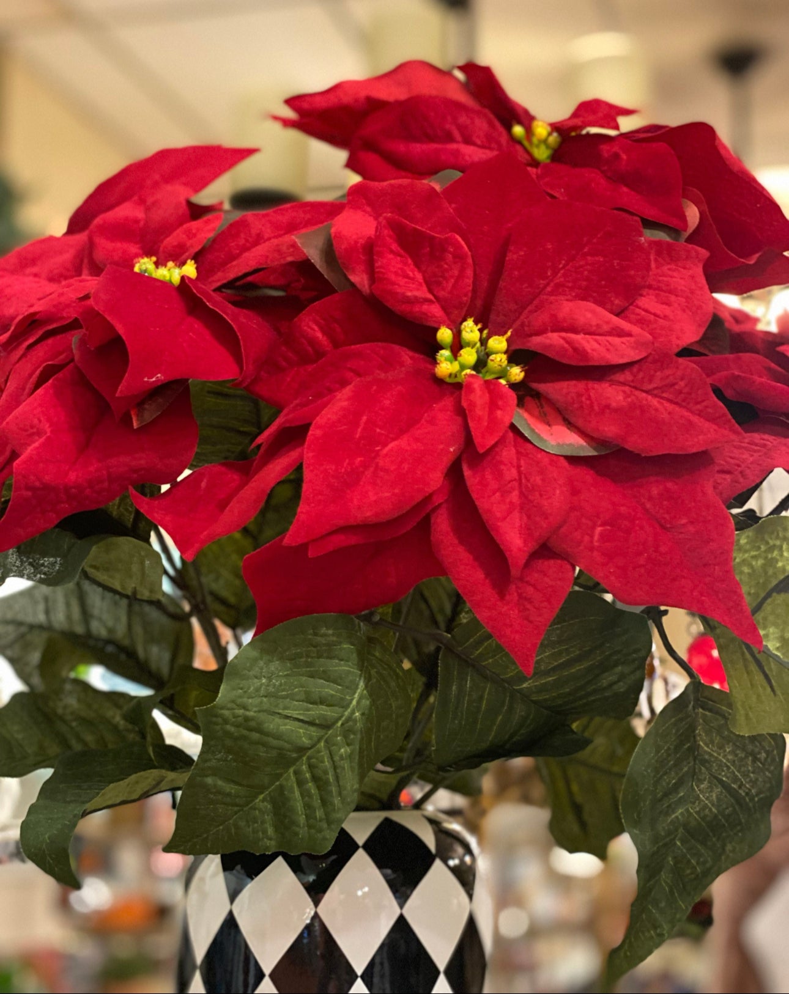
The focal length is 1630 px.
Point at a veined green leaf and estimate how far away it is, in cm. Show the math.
Position in the image: (693, 811)
Endpoints: (615, 978), (728, 695)
Size in pixels = sqrt((728 - 615)^2 + (978 - 695)^2) = 305 px
Real size ≈ 12.3 cm
Distance from the camera = focal length * real size / size in pixels = 1630 * 12.3 / 305 = 65.7 cm
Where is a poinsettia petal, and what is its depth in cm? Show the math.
Position in the image: (638, 403)
Endpoints: (528, 379), (735, 425)
Size in pixels = sqrt((735 - 528)^2 + (425 - 379)^2) = 212 px
Real size ≈ 8.1 cm
Distance from the camera = focal length * real size / size in pixels = 1630 * 8.1 / 212 = 62.3 cm
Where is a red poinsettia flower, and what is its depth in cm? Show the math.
Position in the image: (484, 414)
Endpoints: (136, 499), (698, 375)
Size in pixels = sqrt((698 - 136)^2 + (499 - 375)^2) = 576 px
Real size ≈ 21.9 cm
Distance from the camera = focal length * real size / size in pixels = 1630 * 21.9 / 576 = 62.0 cm
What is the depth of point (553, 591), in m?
0.592
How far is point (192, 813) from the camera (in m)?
0.610
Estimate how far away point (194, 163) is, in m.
0.767
